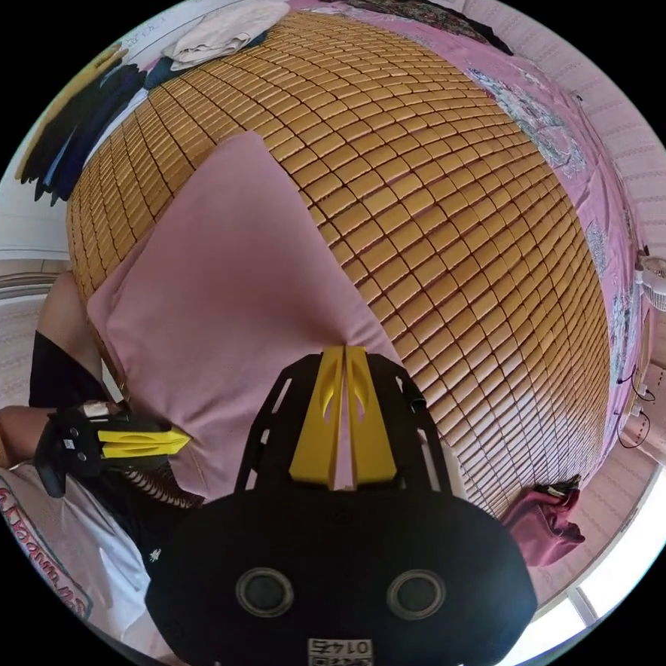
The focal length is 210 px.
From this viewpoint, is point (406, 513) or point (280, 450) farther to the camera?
point (280, 450)

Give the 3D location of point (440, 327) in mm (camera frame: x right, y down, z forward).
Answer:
(114, -7, 208)

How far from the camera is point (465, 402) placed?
218 millimetres

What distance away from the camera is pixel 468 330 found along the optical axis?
20.7 cm

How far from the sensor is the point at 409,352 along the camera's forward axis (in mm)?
210

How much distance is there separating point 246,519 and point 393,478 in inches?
1.75

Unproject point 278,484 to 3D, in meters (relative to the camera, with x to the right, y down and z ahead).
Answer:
(-0.017, 0.045, 0.053)

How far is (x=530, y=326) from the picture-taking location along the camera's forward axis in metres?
0.20

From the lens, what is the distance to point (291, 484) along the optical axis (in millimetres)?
54

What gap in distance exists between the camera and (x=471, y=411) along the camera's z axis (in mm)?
217

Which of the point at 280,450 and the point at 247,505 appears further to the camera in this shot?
the point at 280,450

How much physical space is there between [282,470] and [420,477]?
0.04 meters

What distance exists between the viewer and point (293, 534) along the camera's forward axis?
1.40 inches

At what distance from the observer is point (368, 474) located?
55 mm

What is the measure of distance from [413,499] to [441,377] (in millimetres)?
199

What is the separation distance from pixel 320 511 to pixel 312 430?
0.03m

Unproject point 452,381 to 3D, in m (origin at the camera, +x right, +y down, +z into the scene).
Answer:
(0.137, 0.054, 0.214)

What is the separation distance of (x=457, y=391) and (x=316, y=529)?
23.5cm

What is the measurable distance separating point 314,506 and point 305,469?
1.6cm

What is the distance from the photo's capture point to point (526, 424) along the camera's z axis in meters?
0.22

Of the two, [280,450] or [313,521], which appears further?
[280,450]
